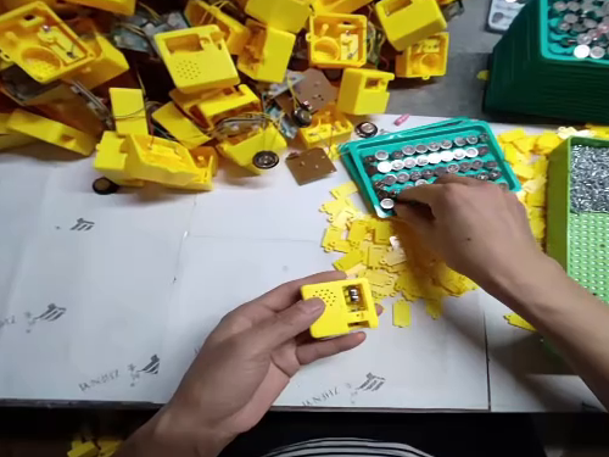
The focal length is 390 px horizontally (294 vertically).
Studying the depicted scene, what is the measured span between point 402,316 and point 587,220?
19.2 centimetres

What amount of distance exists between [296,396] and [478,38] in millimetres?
479

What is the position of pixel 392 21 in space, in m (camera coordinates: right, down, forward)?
(0.070, -0.212, 0.317)

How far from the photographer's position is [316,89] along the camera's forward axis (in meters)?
0.33

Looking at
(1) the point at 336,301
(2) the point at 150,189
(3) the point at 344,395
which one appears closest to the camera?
(1) the point at 336,301

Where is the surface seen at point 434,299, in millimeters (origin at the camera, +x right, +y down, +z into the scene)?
(107, 77, 308)

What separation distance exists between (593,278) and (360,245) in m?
0.20

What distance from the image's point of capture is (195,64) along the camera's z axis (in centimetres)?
28.2

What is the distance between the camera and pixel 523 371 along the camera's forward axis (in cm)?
28.8

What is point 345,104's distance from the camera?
1.106 ft

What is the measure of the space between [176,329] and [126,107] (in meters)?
0.23

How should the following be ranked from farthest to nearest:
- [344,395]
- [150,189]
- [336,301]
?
[150,189] → [344,395] → [336,301]

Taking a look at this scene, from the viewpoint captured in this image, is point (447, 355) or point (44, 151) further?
point (44, 151)

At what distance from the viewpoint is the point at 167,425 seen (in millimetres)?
206

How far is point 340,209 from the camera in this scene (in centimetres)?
34.1

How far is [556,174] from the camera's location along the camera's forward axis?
33.2 cm

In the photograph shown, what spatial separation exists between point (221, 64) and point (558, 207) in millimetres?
298

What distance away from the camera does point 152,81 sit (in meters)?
0.34

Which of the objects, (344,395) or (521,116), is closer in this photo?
(344,395)

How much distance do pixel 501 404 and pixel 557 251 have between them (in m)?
0.17

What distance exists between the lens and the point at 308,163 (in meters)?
0.35

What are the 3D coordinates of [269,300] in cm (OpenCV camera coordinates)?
(-2.2, 6.2, 25.2)
